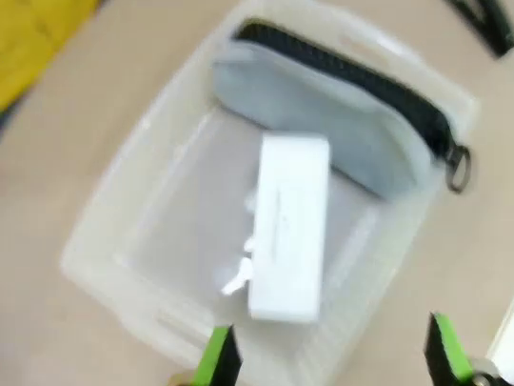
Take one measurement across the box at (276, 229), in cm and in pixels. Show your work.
True span ≈ 13.3 cm
Edges: (269, 321), (285, 134)
Span in the image = √((285 − 269)² + (321 − 134)²) = 188 px
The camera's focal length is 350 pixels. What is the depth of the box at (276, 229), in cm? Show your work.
Distance = focal length × true span ÷ span in the image = 350 × 13.3 ÷ 188 = 24.8 cm
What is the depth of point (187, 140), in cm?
29.6
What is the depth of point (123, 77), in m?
0.298
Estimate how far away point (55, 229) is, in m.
0.277
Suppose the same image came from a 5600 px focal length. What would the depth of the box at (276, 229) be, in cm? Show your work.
Distance = focal length × true span ÷ span in the image = 5600 × 13.3 ÷ 188 = 396.2 cm
